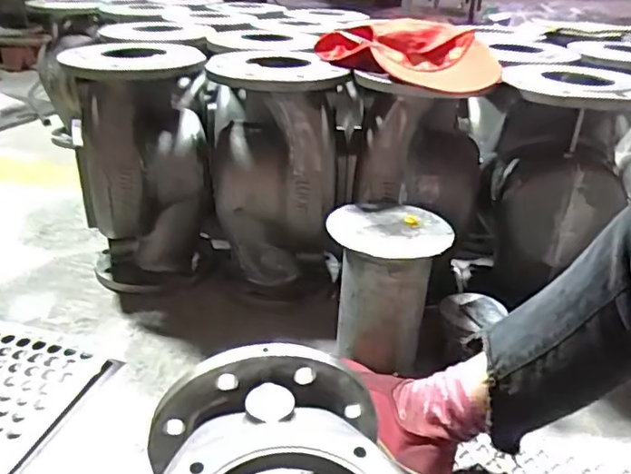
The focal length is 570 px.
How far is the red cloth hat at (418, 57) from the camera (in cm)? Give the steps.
Opposite edges: (318, 39), (501, 72)
Actual span ≈ 27.0 cm
Span in pixels = √((501 − 318)² + (72 − 39)²) = 186 px
Distance from the camera = focal length × actual span / span in pixels = 570 × 27.0 / 186 = 82.7 cm
